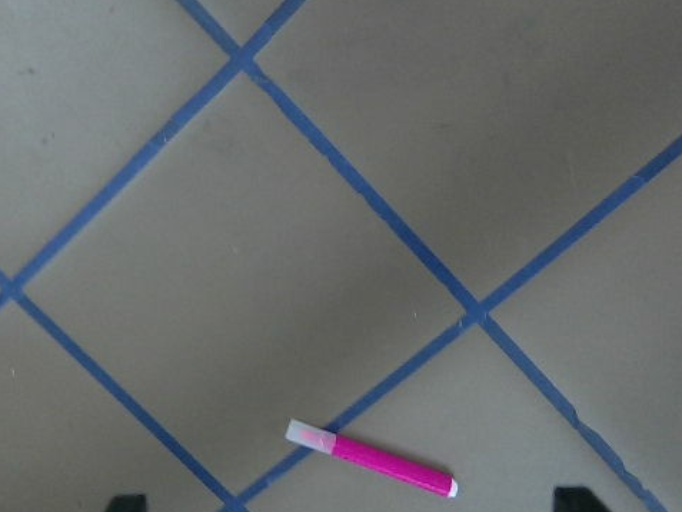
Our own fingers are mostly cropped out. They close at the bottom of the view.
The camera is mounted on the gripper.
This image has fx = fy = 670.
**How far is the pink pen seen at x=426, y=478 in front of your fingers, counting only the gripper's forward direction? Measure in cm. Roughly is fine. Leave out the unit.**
32

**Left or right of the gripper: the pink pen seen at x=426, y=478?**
right

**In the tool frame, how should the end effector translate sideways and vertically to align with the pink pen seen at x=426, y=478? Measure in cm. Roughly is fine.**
right by 8, down by 13

